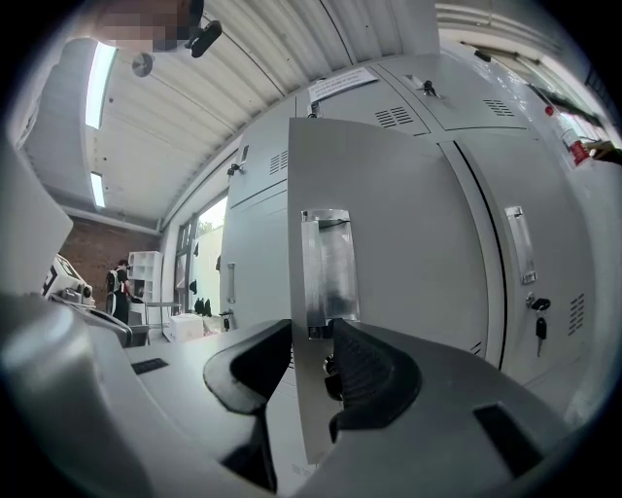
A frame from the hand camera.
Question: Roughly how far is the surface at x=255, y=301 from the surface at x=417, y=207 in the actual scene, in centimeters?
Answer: Just about 33.7 centimetres.

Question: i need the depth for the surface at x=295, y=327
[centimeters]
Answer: I'd estimate 10.1 centimetres.

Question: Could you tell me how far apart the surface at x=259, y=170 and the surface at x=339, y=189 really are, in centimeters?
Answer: That's roughly 36.0 centimetres.

